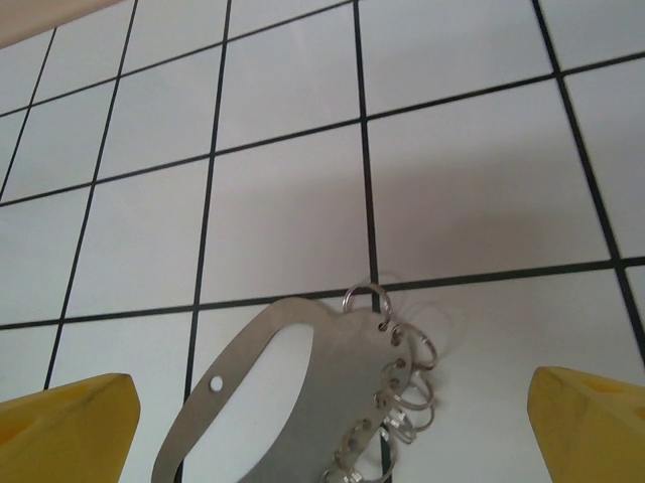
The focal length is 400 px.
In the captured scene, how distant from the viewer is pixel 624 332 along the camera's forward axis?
0.491 feet

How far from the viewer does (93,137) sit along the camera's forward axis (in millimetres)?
305

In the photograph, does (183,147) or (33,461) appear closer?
(33,461)

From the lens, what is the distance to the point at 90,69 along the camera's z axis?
1.117 ft

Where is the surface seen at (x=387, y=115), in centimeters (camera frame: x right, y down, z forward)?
(3.6, -7.3, 22.1)

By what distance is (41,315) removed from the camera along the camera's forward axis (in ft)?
0.837

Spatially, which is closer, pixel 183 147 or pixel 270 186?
pixel 270 186

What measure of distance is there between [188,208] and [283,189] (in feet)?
0.209

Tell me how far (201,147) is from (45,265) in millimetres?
135

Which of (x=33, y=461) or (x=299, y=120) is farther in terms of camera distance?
(x=299, y=120)

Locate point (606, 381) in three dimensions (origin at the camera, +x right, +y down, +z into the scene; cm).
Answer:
(5.7, 2.7, 7.9)

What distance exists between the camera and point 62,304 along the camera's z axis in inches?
9.93

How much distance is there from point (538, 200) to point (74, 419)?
18.5cm

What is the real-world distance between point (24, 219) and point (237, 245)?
0.192 metres

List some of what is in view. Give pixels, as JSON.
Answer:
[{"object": "keyring holder", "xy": [287, 404]}]

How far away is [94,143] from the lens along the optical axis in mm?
301

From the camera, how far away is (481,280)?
0.174 m

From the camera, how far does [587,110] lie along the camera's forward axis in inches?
7.28
